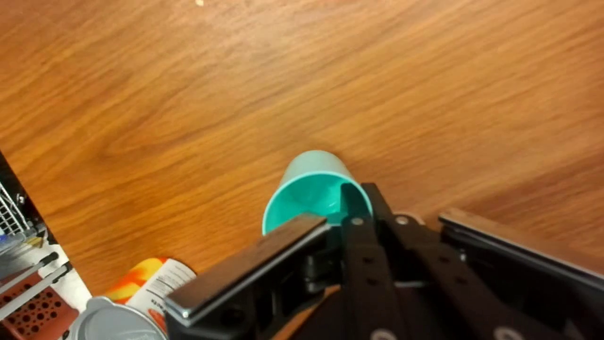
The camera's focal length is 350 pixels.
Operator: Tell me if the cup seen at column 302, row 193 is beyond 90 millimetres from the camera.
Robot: Yes.
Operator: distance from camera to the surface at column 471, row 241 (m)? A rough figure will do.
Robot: Close to 0.12 metres.
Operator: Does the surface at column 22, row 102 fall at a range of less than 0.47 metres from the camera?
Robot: Yes.
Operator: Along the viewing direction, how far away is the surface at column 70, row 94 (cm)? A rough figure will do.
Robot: 23 centimetres from the camera.
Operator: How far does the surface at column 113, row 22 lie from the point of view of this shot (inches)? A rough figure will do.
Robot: Close to 8 inches.
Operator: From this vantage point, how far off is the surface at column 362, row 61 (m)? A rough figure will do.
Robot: The depth is 0.20 metres.
